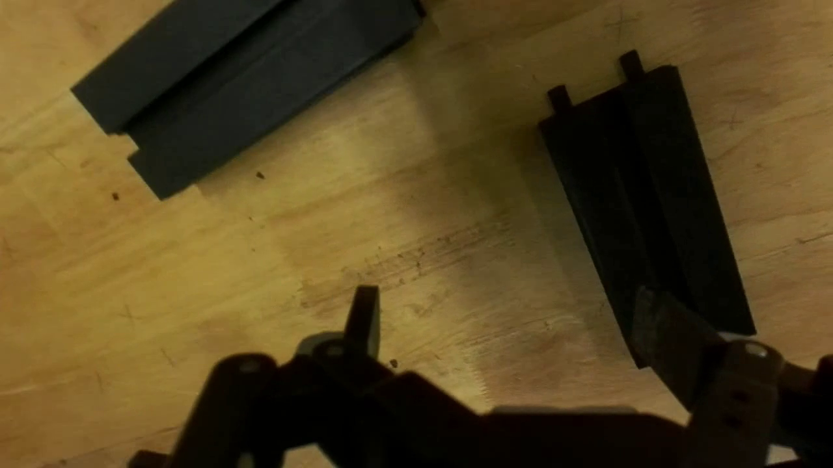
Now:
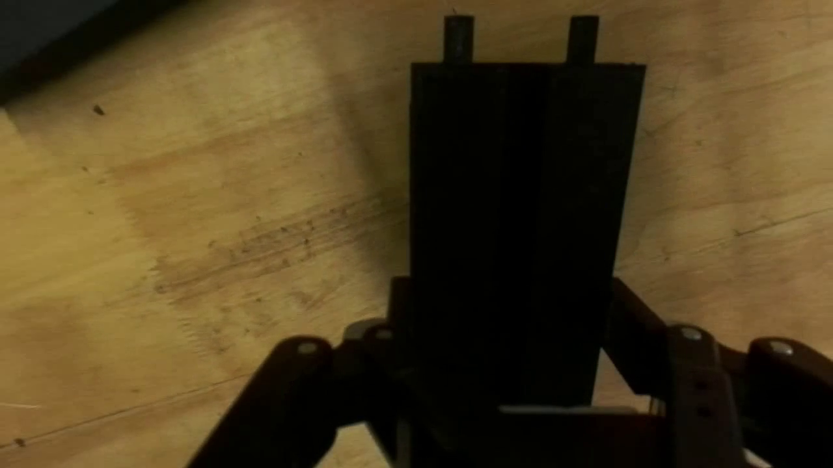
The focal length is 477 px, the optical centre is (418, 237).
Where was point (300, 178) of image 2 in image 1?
[412, 215]
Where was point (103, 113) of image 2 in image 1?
[263, 177]
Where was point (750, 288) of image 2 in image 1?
[816, 289]
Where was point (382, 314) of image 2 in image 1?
[482, 320]
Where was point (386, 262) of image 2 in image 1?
[483, 277]
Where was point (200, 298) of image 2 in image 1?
[337, 311]
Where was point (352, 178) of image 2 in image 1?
[453, 213]
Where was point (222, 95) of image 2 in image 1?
[350, 156]
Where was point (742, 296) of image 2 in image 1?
[809, 295]
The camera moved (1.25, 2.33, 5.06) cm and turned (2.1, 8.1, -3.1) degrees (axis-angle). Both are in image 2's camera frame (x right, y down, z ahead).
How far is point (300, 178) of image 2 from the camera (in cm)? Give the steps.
In image 1: (412, 215)
Lens distortion: small
Corrected for the turn = (412, 215) rotated by (-2.1, -8.1, 3.1) degrees = (345, 230)
Disparity in y = 230 - 178 = 52 px
Pixels from centre = 230 - 237 = -7 px
Depth = (focal length * move down - pixels from centre * move ahead) / disparity = (477 * 2.33 - (-7) * 5.06) / 52 = (1111.41 - (-35.42)) / 52 = 1146.83 / 52 = 22.1 cm
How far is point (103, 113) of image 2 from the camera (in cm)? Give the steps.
In image 1: (263, 177)
Lens distortion: small
Corrected for the turn = (263, 177) rotated by (-2.1, -8.1, 3.1) degrees = (189, 181)
Disparity in x = 189 - 103 = 86 px
Pixels from centre = 189 - 418 = -229 px
Depth = (focal length * move right - pixels from centre * move ahead) / disparity = (477 * 1.25 - (-229) * 5.06) / 86 = (596.25 - (-1158.74)) / 86 = 1754.99 / 86 = 20.4 cm
